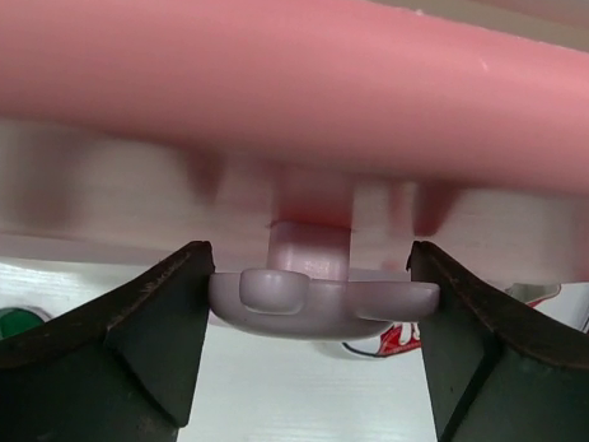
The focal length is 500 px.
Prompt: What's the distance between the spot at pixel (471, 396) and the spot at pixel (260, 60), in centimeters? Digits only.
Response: 6.8

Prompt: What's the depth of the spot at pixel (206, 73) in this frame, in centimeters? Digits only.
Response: 7.5

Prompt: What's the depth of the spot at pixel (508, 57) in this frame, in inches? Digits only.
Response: 3.2

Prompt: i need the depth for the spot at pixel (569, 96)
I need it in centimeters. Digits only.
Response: 8.3

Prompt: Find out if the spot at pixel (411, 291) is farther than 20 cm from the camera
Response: No.

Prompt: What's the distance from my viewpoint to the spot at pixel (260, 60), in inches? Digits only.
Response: 3.0

